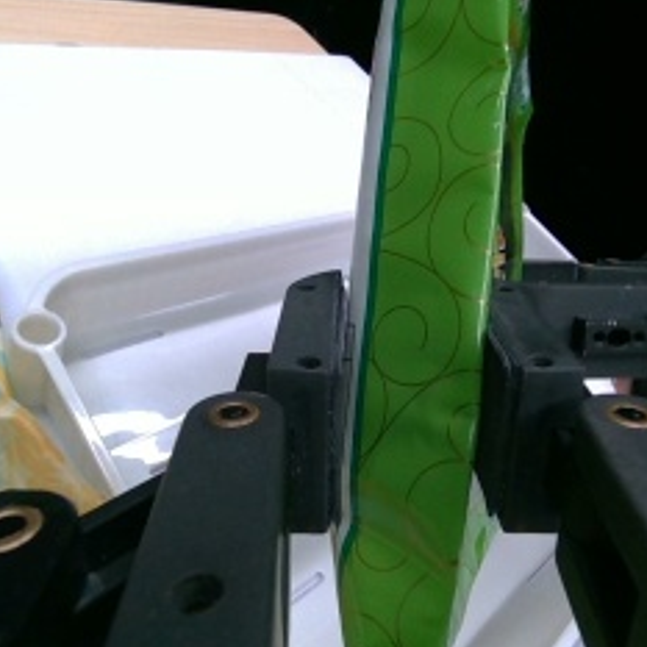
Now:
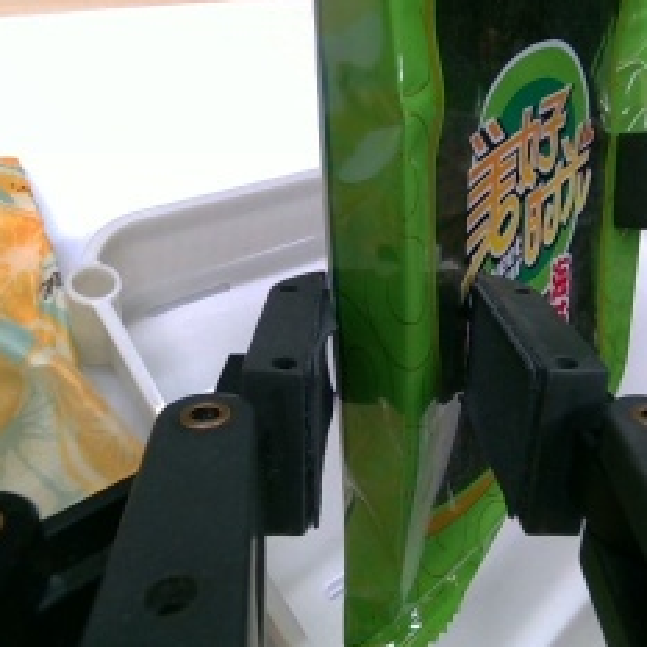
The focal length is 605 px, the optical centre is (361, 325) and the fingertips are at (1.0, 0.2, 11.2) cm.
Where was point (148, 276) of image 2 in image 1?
[87, 321]
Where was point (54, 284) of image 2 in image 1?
out of view
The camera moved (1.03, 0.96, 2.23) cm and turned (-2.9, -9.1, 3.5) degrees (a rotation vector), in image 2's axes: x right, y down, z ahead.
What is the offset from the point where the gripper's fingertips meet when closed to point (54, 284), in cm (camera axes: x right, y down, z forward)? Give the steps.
In image 1: out of view, so can't triangulate
Depth by eye ≈ 20.6 cm
Right of the camera = (x - centre x) · depth / focal length = (54 - 361) · 20.6 / 605 = -10.5 cm
Down from the camera = (y - centre y) · depth / focal length = (284 - 325) · 20.6 / 605 = -1.4 cm
Offset = (right, down, depth) - fingertips = (-10.5, -1.4, 20.6) - (1.0, 0.2, 11.2) = (-11.5, -1.6, 9.4) cm
Would closing now pinch that exact spot? no
